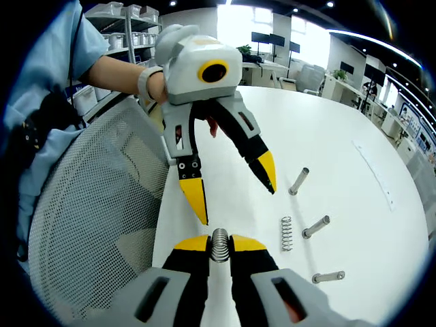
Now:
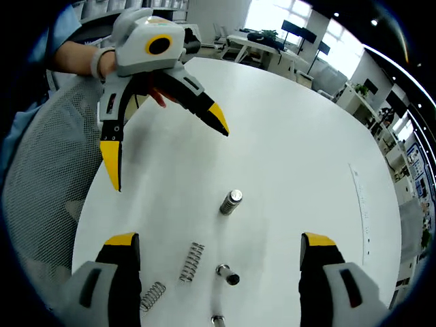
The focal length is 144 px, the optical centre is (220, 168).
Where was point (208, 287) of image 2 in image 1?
[302, 250]
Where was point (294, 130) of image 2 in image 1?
[305, 128]
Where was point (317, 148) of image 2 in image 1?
[326, 137]
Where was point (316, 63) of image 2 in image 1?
[292, 64]
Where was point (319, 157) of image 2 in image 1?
[329, 143]
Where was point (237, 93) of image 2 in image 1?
[253, 111]
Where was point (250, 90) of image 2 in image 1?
[261, 106]
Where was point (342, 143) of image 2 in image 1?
[341, 128]
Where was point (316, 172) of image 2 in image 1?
[332, 153]
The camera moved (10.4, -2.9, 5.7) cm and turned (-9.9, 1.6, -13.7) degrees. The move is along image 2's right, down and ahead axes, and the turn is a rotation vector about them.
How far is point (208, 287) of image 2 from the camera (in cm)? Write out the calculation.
Match in image 1: (302, 250)
Lens distortion: too large to triangulate
Estimated depth: about 13.2 cm
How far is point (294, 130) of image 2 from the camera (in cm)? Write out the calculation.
Match in image 1: (305, 128)
Lens distortion: too large to triangulate
Estimated depth: about 31.0 cm
